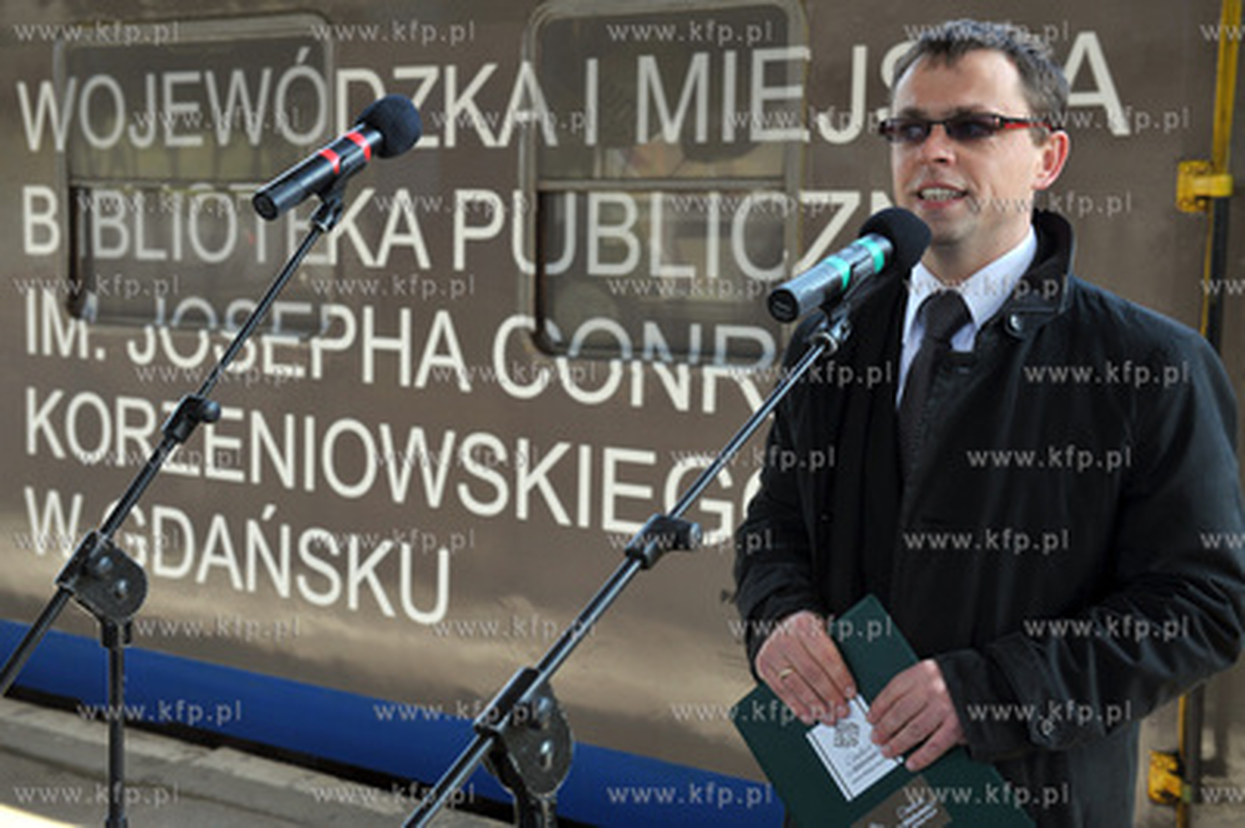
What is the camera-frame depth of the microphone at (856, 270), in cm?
171.0
